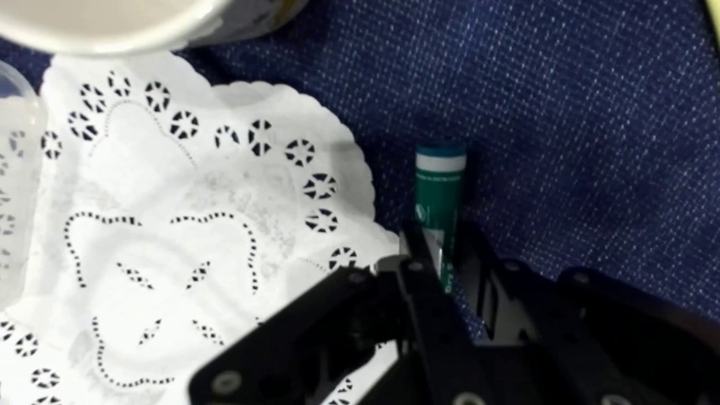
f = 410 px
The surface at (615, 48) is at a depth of 15.6 cm.
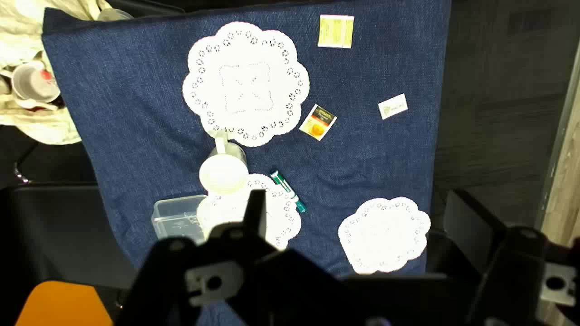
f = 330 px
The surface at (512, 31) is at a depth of 137.4 cm.
